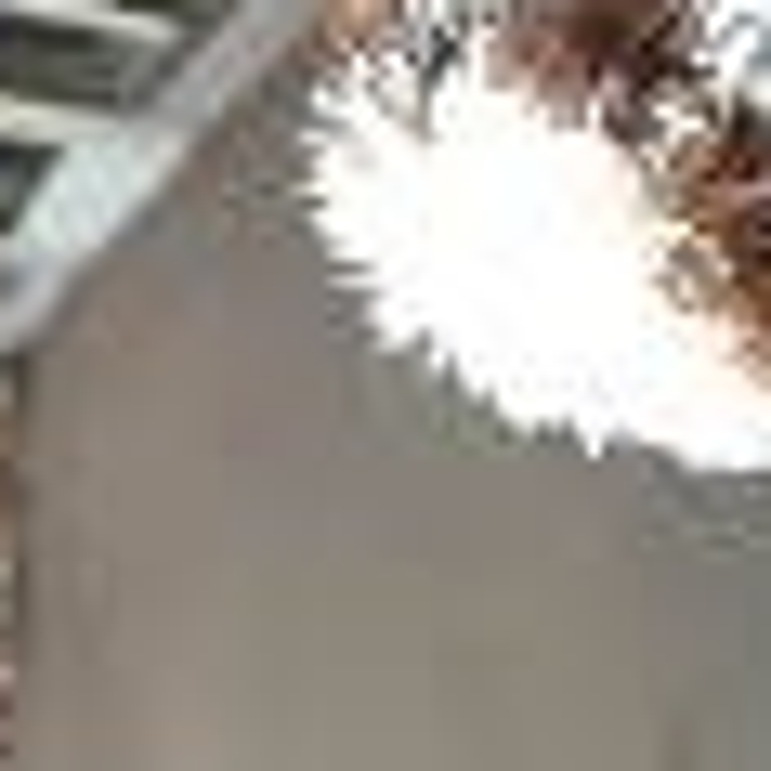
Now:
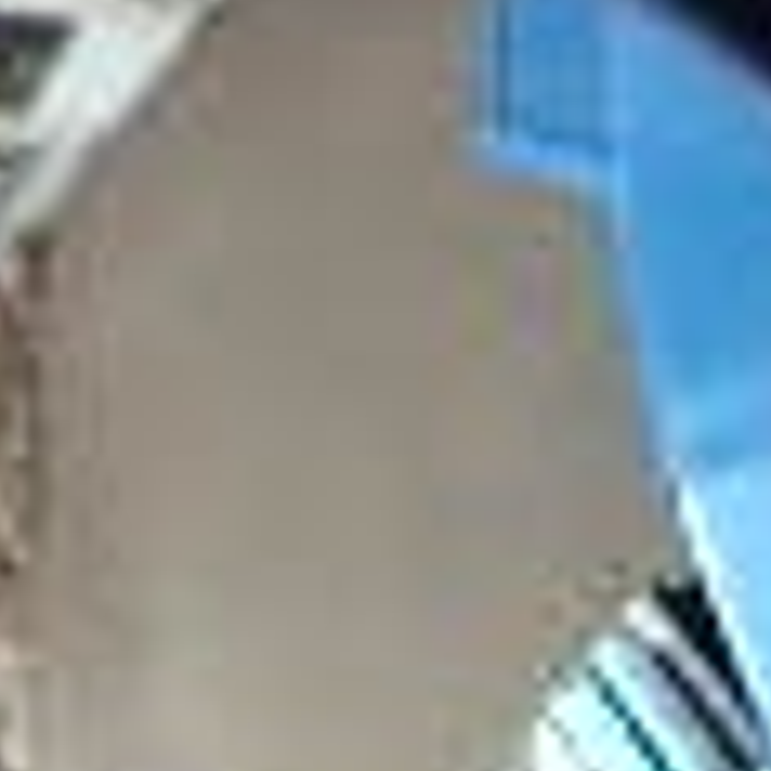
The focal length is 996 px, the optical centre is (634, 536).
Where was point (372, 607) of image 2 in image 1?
[396, 762]
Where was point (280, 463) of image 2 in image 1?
[290, 607]
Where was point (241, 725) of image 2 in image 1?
out of view
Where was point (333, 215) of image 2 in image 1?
[341, 352]
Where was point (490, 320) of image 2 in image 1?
[520, 472]
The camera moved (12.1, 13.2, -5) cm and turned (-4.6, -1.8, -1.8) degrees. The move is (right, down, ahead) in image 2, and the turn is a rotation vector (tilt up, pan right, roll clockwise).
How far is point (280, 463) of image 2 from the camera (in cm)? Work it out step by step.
Match in image 1: (290, 607)
Lens distortion: too large to triangulate
Depth ~ 229.4 cm
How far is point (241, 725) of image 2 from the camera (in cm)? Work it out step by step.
Match in image 1: out of view, so can't triangulate
Depth ~ 252.5 cm
